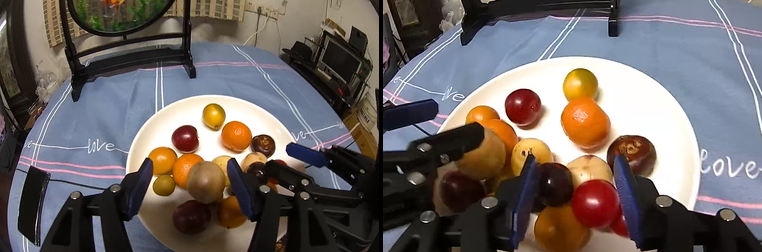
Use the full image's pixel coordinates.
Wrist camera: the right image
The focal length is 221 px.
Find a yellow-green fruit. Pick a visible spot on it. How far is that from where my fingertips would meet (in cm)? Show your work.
Where the fingertips would meet: at (579, 165), depth ≈ 12.9 cm
Yellow-green fruit: at (580, 85), depth ≈ 22.3 cm
Ahead = object depth - fingertip depth = 22.3 - 12.9 = 9.4 cm
Right of the fingertips ≈ 0.1 cm
Down from the fingertips ≈ -5.6 cm
Total distance = √(ahead² + right² + down²) = √(9.4² + 0.1² + (-5.6)²) = 10.9 cm
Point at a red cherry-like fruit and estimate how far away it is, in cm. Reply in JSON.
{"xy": [595, 204], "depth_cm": 12.4}
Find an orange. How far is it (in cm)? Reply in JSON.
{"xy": [585, 122], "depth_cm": 18.0}
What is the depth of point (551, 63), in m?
0.27
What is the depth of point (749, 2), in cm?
72.6
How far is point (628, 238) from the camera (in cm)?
13.7
